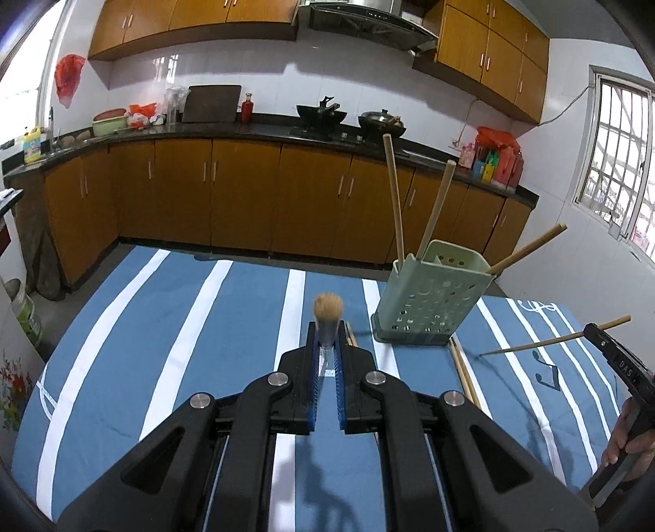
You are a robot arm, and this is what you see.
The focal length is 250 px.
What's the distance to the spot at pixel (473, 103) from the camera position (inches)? 61.4 in
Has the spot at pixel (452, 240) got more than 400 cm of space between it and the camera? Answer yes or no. no
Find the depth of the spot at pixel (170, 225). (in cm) 137.1 cm
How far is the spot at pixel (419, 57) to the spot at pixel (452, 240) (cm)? 140.9 cm
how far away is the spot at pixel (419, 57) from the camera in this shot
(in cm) 127.8 cm
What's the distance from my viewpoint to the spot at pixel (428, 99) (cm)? 156.3 cm
